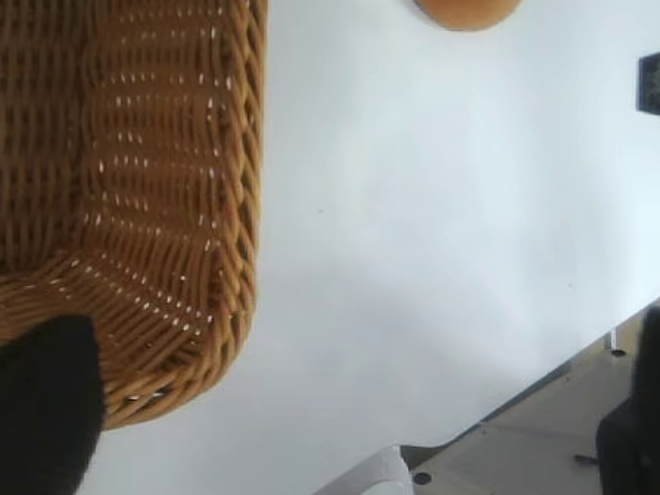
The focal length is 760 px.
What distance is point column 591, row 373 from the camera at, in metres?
1.849
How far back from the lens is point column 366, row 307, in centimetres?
43.7
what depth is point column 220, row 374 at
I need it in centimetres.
26.4
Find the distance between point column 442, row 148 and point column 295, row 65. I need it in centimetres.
11.8
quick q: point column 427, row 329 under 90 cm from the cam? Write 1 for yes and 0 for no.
1
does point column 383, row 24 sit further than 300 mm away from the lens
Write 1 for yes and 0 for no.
1
